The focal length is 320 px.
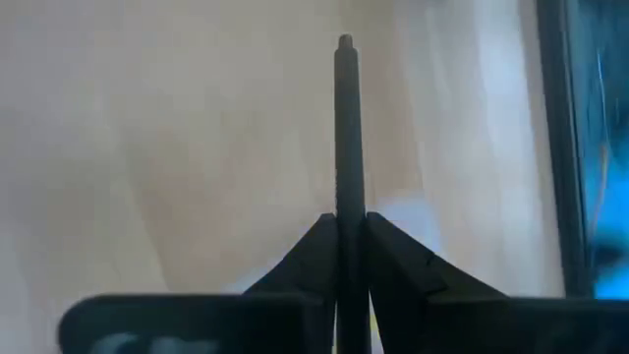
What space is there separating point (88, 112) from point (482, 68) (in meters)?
0.282

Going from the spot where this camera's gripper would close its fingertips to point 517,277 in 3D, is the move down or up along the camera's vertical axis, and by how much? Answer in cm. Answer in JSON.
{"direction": "down", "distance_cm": 8.0}

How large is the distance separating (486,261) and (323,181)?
18.7 centimetres

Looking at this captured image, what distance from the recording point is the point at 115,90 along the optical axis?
143 mm

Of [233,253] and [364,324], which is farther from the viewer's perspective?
[233,253]

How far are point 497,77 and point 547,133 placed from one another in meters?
0.103

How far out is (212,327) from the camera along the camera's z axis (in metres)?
0.035

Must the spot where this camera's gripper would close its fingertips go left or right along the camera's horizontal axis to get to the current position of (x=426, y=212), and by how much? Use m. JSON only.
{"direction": "right", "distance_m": 0.074}

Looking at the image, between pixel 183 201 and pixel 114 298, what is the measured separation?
0.133 meters

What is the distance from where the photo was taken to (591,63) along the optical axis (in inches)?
12.77

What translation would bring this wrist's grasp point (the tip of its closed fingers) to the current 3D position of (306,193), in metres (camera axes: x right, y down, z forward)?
(-0.016, -0.009, 0.084)

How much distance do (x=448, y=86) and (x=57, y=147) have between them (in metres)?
0.250

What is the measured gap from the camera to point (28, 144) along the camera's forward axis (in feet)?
0.424

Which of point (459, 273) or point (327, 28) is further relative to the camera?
point (327, 28)

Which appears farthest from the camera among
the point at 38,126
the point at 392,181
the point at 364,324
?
the point at 392,181

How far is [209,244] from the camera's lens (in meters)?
0.166

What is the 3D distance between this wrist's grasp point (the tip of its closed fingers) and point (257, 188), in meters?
0.082

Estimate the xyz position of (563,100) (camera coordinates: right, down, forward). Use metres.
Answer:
(0.256, -0.079, 0.325)

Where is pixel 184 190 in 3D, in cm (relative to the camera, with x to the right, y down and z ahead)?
(-6.5, 0.6, 15.9)

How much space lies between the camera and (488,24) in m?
0.274

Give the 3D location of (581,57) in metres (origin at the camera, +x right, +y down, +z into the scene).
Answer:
(0.270, -0.122, 0.320)

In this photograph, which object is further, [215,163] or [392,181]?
[392,181]

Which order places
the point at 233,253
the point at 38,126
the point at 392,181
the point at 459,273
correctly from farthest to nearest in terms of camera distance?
the point at 392,181, the point at 233,253, the point at 38,126, the point at 459,273

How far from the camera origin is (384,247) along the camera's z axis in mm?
78

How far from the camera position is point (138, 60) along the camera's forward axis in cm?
14.6

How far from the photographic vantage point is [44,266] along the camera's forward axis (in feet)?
0.436

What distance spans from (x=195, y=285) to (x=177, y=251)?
0.068ft
